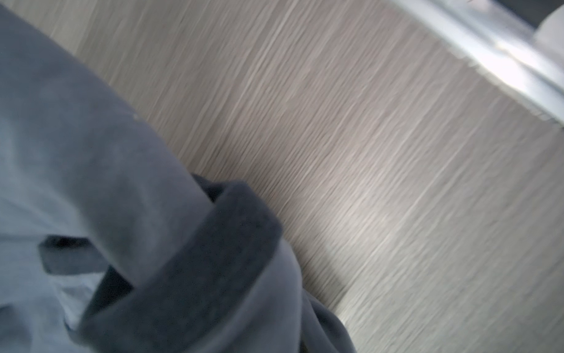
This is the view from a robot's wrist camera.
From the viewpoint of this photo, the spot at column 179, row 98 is 14.5 cm away.
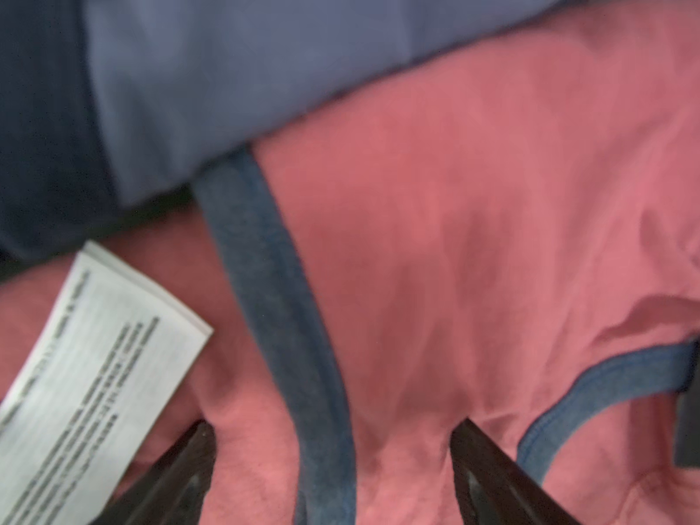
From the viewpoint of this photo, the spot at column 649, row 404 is 11.9 cm away.
